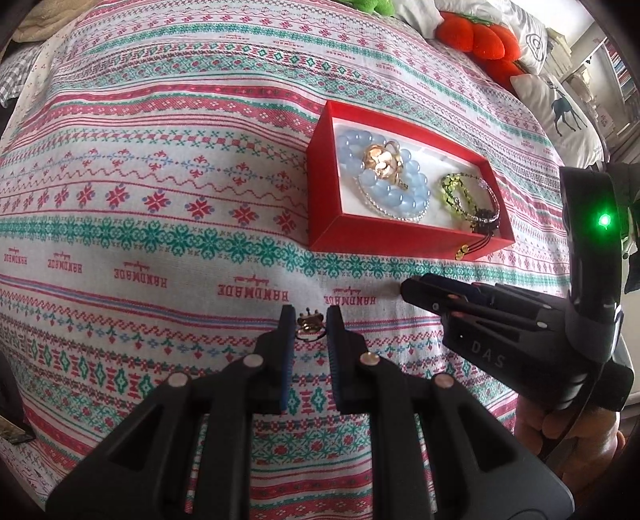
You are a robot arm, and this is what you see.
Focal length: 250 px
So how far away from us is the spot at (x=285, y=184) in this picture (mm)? 171 millimetres
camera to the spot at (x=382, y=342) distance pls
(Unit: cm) 16.6 centimetres
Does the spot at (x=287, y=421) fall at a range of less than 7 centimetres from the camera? No
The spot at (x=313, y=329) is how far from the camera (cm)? 12.7 centimetres
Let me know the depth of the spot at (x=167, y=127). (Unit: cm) 15.1 centimetres
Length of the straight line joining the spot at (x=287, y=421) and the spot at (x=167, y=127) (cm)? 22.3 centimetres
